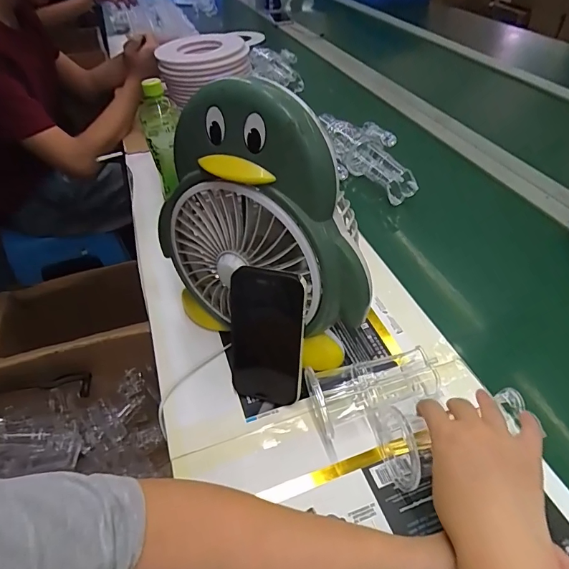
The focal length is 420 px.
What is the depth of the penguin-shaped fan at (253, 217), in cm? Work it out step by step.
Endpoints: (227, 78), (227, 325)
Physical size ~ 25.8 cm
Size in pixels = 325 - 78 = 247 px
Depth = focal length * physical size / size in pixels = 420 * 25.8 / 247 = 43.9 cm
